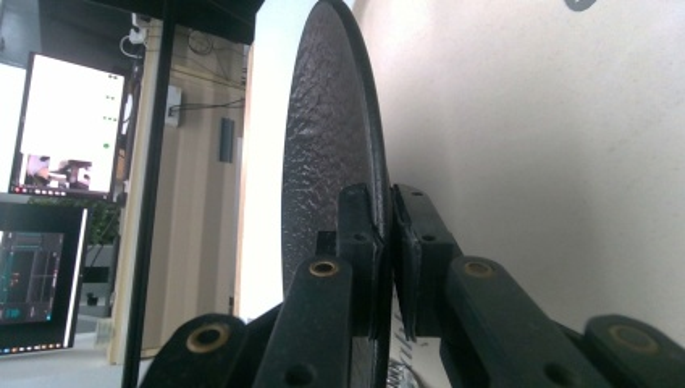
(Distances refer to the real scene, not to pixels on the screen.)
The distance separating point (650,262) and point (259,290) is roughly 0.4 metres.
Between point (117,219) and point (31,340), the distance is 0.6 metres.
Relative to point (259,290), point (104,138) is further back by 1.1 metres.
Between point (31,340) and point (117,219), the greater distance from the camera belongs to point (117,219).
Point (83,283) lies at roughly 1.6 metres from the camera.
